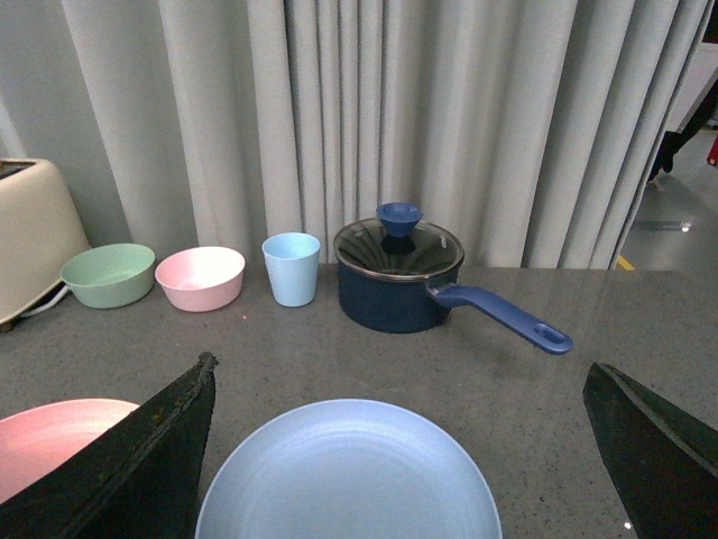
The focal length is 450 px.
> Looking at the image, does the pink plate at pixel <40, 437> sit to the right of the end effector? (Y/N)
N.
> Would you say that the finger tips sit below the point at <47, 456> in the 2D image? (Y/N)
N.
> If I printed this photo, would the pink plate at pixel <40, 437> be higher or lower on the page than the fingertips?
In the photo, the pink plate at pixel <40, 437> appears lower than the fingertips.
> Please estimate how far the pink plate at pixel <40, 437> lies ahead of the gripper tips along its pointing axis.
Around 19.4 cm to go.
